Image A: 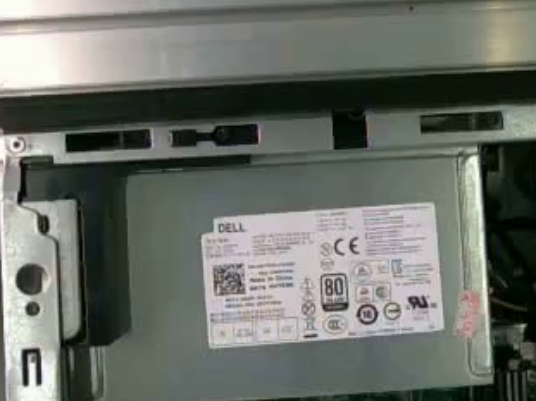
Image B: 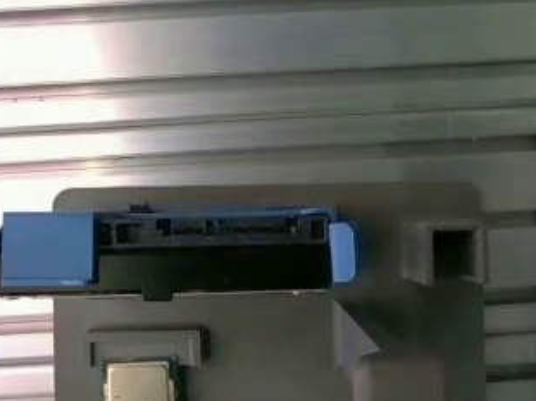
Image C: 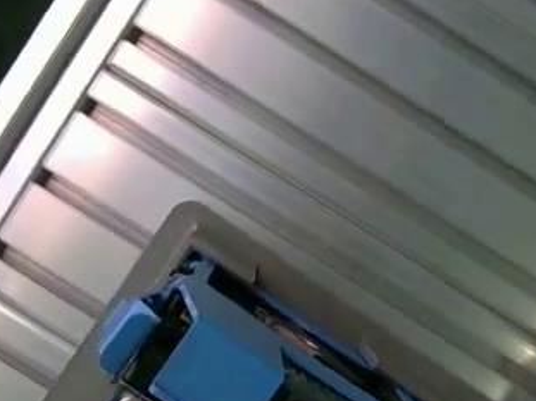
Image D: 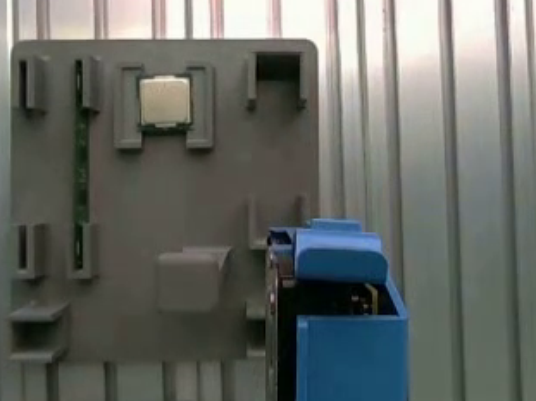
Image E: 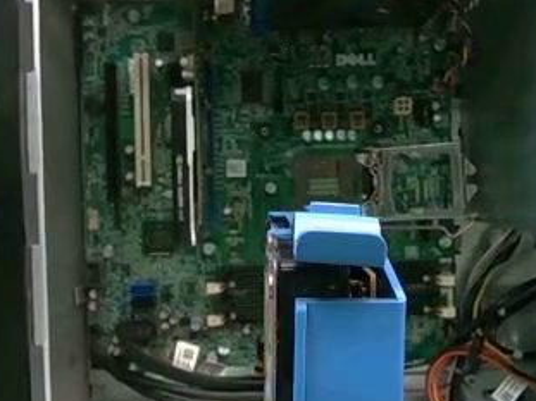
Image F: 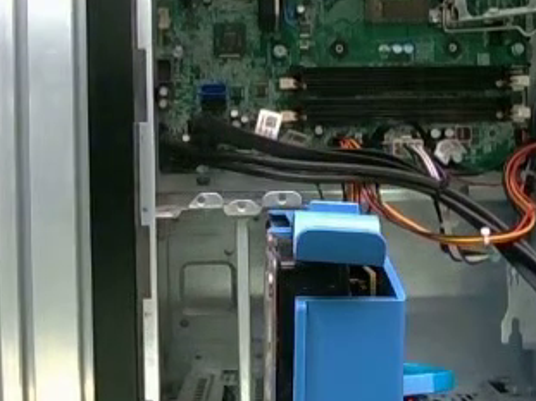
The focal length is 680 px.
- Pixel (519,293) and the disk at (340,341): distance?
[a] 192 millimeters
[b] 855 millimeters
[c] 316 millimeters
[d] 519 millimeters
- c
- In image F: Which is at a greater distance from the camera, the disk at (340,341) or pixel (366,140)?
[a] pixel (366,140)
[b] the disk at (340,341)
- a
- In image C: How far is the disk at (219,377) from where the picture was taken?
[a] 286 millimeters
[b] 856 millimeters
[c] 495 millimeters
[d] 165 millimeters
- d
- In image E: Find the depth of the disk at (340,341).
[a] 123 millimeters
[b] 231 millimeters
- a
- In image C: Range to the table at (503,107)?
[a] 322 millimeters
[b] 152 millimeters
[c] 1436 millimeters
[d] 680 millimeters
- a
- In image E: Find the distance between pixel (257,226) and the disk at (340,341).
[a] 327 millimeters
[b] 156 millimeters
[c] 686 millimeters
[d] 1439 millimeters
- a
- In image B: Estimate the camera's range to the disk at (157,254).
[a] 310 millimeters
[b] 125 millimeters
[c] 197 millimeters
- c
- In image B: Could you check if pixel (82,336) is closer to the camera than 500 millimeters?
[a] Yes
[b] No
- a
